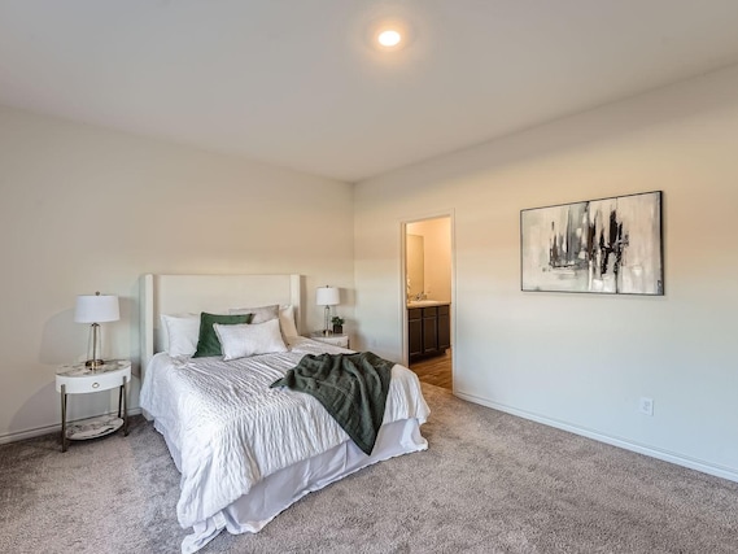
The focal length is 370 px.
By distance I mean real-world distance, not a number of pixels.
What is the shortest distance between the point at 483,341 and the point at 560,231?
132 centimetres

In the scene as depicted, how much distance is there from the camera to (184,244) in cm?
378

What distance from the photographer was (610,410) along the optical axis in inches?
116

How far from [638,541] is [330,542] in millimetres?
1551

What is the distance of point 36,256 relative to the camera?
298 centimetres

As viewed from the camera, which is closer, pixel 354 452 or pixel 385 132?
pixel 354 452

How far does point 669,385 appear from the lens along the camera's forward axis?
265cm

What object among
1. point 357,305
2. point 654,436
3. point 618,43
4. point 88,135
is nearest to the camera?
point 618,43

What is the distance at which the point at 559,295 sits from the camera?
3.22 meters

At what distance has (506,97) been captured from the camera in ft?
9.22

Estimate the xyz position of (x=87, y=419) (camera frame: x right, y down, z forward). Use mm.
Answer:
(-2447, 1238, 3133)

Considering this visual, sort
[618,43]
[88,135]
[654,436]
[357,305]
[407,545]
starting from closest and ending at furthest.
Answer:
[407,545]
[618,43]
[654,436]
[88,135]
[357,305]

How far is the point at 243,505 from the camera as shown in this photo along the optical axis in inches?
76.6

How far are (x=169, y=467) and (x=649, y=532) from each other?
291 cm

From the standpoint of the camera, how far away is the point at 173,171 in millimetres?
3702

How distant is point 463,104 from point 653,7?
1237 mm

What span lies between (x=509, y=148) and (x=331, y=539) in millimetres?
3433

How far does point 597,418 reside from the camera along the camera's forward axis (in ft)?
9.87

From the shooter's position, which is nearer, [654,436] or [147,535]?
[147,535]

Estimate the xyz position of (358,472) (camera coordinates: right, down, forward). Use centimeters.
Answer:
(-7, 133, 247)

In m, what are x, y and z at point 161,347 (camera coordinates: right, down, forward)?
(-1.97, 0.66, 3.43)

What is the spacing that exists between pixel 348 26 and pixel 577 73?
160 centimetres

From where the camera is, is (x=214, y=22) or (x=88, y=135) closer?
(x=214, y=22)
